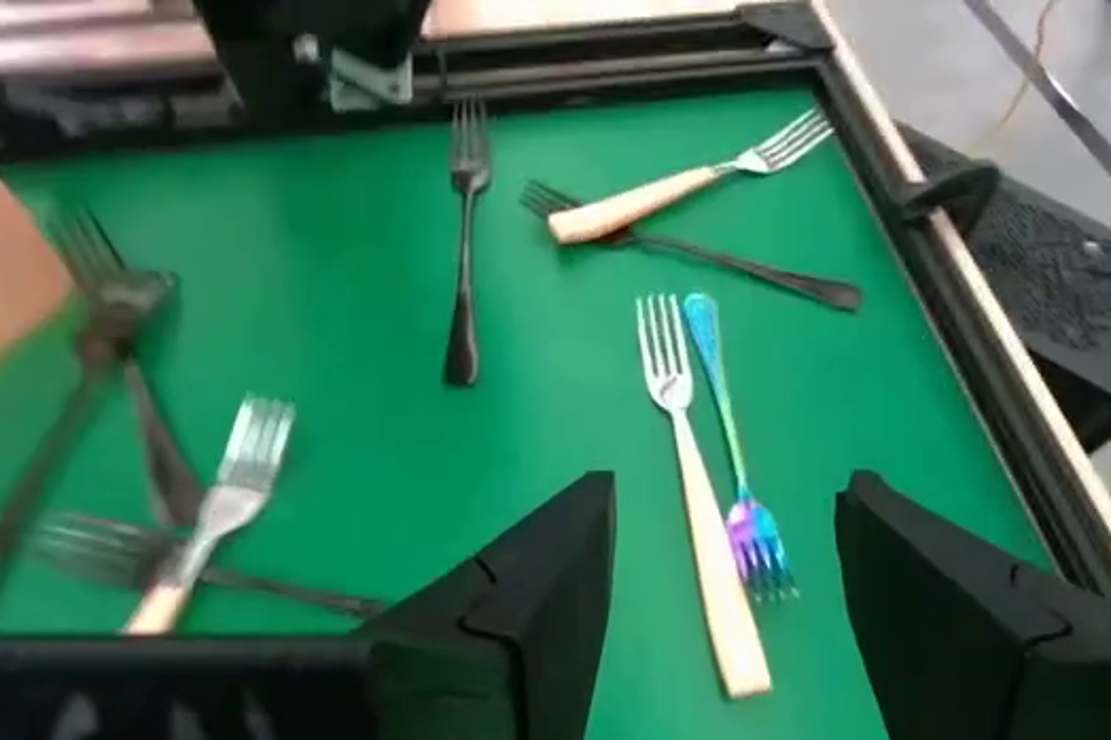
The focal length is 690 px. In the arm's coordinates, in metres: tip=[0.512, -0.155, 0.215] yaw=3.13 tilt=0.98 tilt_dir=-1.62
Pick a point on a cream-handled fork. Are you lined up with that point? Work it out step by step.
Cream-handled fork: at (743, 666)
Going straight down, the gripper lands at: (649, 731)
Gap right in the picture ≈ 0.038 m
Gap up in the picture ≈ 0.022 m
Picture right, in the arm's axes = (cos(yaw), sin(yaw)) = (cos(3.13), sin(3.13)) = (-1.000, 0.012)
Picture up, in the arm's axes = (-sin(yaw), cos(yaw)) = (-0.012, -1.000)
Move = gap right × picture right + gap up × picture up = 0.038 × (-1.000, 0.012) + 0.022 × (-0.012, -1.000) = (-0.038, -0.022) m
Goal = tip + move = (0.512, -0.155) + (-0.038, -0.022) = (0.474, -0.177) m
Distance to move = √((-0.038)² + (-0.022)²) = 0.044 m
Lined up (within 0.02 m)? 0.044 ≥ 0.02, so no
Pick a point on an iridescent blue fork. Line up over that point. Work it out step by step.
Iridescent blue fork: at (751, 529)
Going straight down, the gripper lands at: (649, 731)
Gap right in the picture ≈ 0.046 m
Gap up in the picture ≈ 0.085 m
Picture right, in the arm's axes = (cos(yaw), sin(yaw)) = (cos(3.13), sin(3.13)) = (-1.000, 0.012)
Picture up, in the arm's axes = (-sin(yaw), cos(yaw)) = (-0.012, -1.000)
Move = gap right × picture right + gap up × picture up = 0.046 × (-1.000, 0.012) + 0.085 × (-0.012, -1.000) = (-0.047, -0.084) m
Goal = tip + move = (0.512, -0.155) + (-0.047, -0.084) = (0.465, -0.239) m
Distance to move = √((-0.047)² + (-0.084)²) = 0.096 m
Lined up before moving (within 0.02 m)? 0.096 ≥ 0.02, so no
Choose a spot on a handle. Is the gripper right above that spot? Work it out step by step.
Handle: at (592, 221)
Going straight down, the gripper lands at: (649, 731)
Gap right in the picture ≈ -0.038 m
Gap up in the picture ≈ 0.272 m
Picture right, in the arm's axes = (cos(yaw), sin(yaw)) = (cos(3.13), sin(3.13)) = (-1.000, 0.012)
Picture up, in the arm's axes = (-sin(yaw), cos(yaw)) = (-0.012, -1.000)
Move = gap right × picture right + gap up × picture up = -0.038 × (-1.000, 0.012) + 0.272 × (-0.012, -1.000) = (0.035, -0.272) m
Goal = tip + move = (0.512, -0.155) + (0.035, -0.272) = (0.547, -0.427) m
Distance to move = √(0.035² + (-0.272)²) = 0.274 m
Lined up (within 0.02 m)? 0.274 ≥ 0.02, so no
